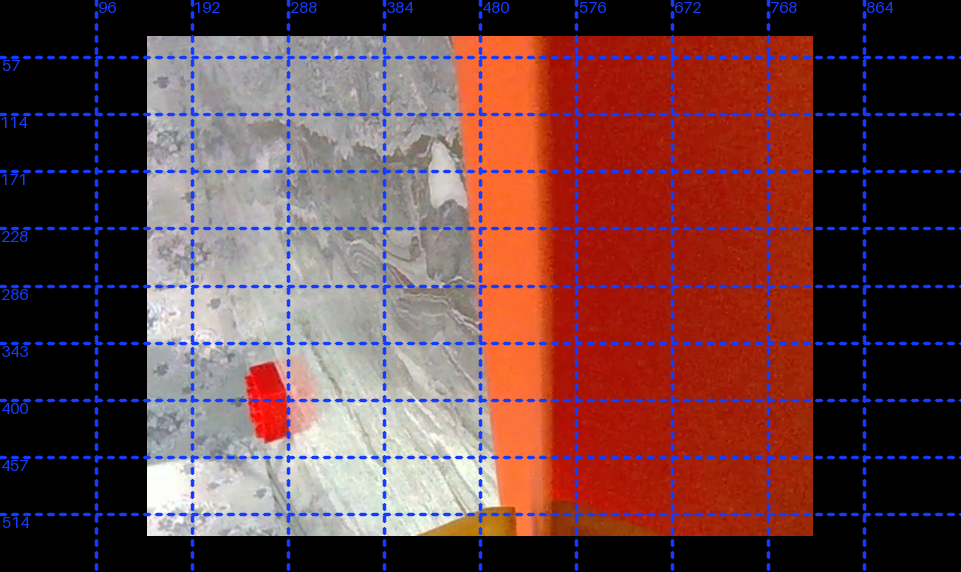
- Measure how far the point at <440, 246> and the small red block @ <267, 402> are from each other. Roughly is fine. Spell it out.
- Fourteen inches
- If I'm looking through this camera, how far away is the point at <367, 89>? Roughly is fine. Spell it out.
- Eight inches
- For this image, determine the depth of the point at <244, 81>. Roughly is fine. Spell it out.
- Fourteen inches
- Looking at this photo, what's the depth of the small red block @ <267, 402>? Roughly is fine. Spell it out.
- Eighteen inches
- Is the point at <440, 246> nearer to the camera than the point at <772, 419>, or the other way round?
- The point at <772, 419>
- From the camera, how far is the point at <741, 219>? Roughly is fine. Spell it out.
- Three inches
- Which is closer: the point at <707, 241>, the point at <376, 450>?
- The point at <707, 241>
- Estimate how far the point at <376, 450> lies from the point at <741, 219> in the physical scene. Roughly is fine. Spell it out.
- Nine inches
